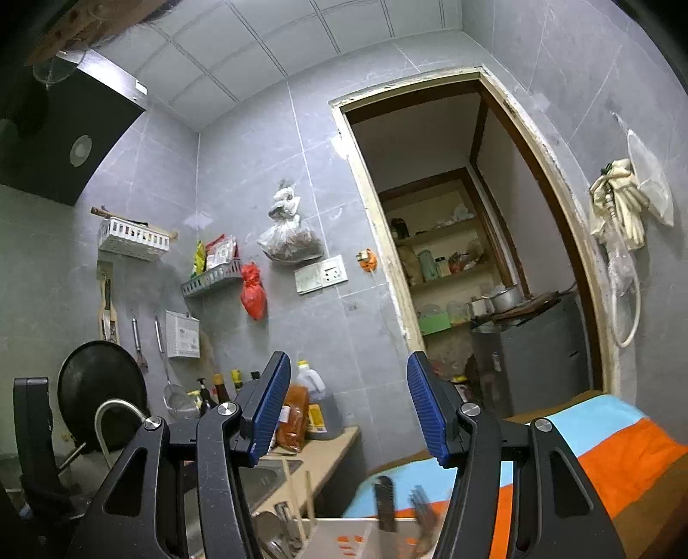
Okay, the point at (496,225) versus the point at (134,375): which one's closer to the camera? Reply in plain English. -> The point at (496,225) and the point at (134,375) differ in depth, and the closer of them is the point at (134,375).
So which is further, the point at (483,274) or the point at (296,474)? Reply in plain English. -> In terms of distance to the camera, between the point at (483,274) and the point at (296,474) the larger belongs to the point at (483,274).
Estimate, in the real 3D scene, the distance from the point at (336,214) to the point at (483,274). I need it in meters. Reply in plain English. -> The segment joining the point at (336,214) and the point at (483,274) has a length of 1.60 metres.
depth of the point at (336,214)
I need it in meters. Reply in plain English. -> The point at (336,214) is at a depth of 0.86 metres.
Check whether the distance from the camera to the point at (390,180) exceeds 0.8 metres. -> yes
